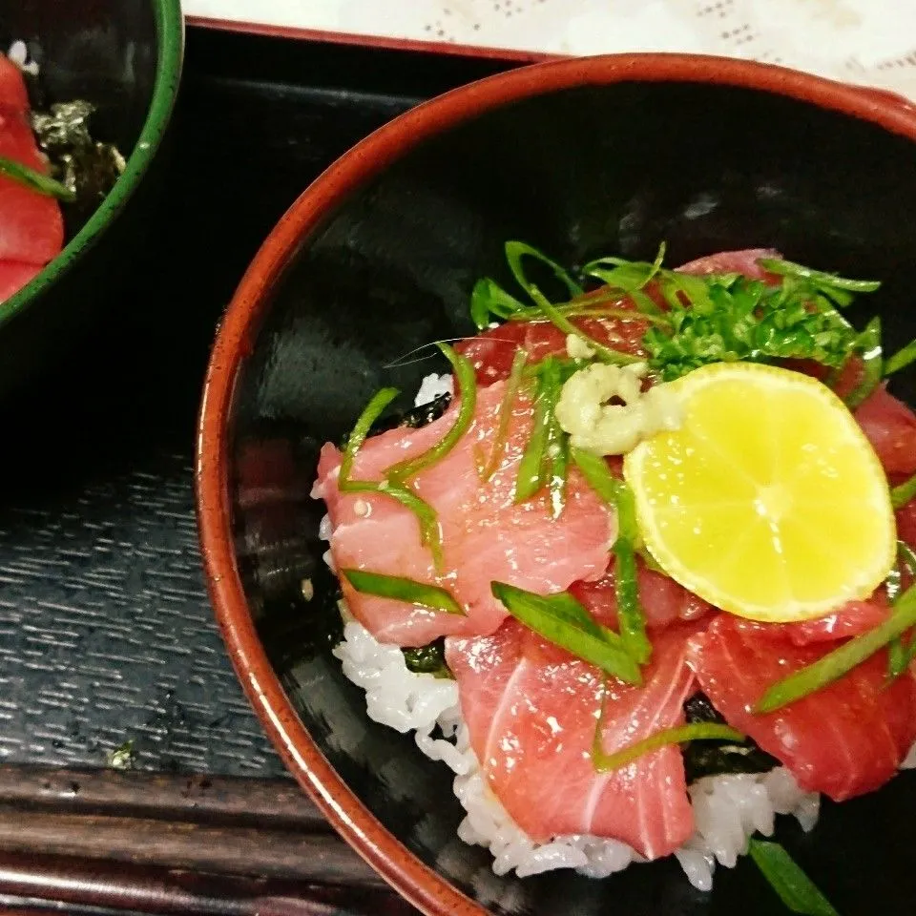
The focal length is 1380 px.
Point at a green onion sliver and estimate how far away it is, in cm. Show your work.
Pixel: (569, 628)
Edge pixels: (492, 582), (641, 676)
Apparent size = √((641 - 492)² + (676 - 582)²) = 176 px
True size ≈ 2.8 cm
Distance = focal length × true size / apparent size = 1380 × 2.8 / 176 = 22.0 cm
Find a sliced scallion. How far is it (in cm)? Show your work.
Pixel: (660, 741)
Edge pixels: (592, 759), (737, 730)
Apparent size = √((737 - 592)² + (759 - 730)²) = 148 px
True size ≈ 2.4 cm
Distance = focal length × true size / apparent size = 1380 × 2.4 / 148 = 22.4 cm
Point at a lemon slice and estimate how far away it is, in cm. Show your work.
Pixel: (764, 494)
Edge pixels: (671, 387), (869, 593)
Apparent size = √((869 - 671)² + (593 - 387)²) = 286 px
True size ≈ 4.7 cm
Distance = focal length × true size / apparent size = 1380 × 4.7 / 286 = 22.7 cm
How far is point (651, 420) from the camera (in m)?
0.228
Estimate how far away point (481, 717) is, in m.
0.229
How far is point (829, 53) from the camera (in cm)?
30.8
